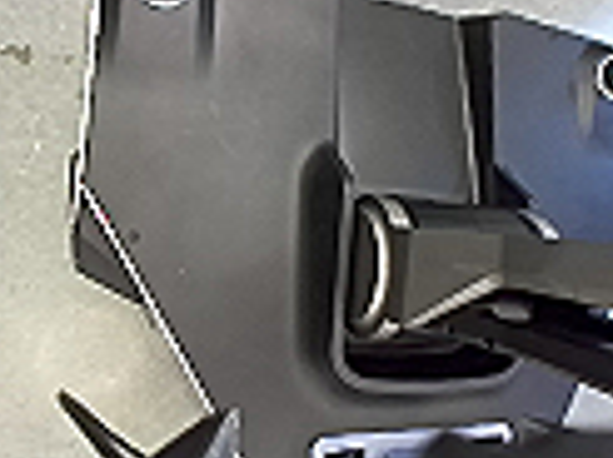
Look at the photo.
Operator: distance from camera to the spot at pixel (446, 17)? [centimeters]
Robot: roughly 57.1 cm
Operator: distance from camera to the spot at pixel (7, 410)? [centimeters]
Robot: roughly 64.2 cm
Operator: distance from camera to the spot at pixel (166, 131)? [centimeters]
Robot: roughly 39.3 cm
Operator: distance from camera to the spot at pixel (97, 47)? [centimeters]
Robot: roughly 38.1 cm
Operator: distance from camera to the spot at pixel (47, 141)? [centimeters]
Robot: roughly 64.5 cm
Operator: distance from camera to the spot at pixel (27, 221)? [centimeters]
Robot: roughly 64.4 cm
